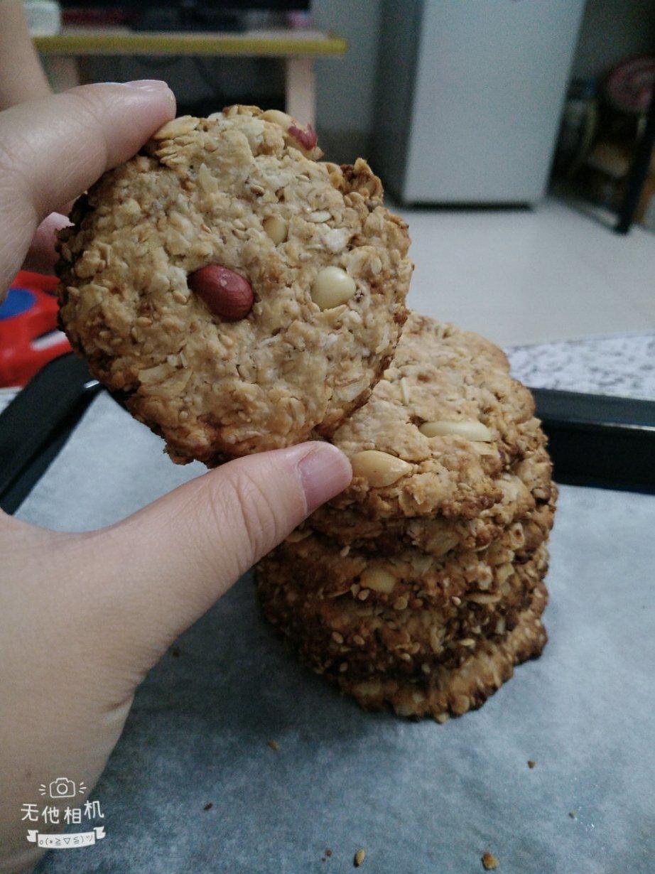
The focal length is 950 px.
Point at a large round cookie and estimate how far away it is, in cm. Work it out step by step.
Position in the image: (258, 240)
Endpoints: (74, 222), (394, 345)
Span in the image = √((394 − 74)² + (345 − 222)²) = 343 px
Real span ≈ 7.0 cm
Depth = focal length × real span ÷ span in the image = 950 × 7.0 ÷ 343 = 19.4 cm
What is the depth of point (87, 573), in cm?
17.1
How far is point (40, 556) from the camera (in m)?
0.171
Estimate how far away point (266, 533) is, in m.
0.186
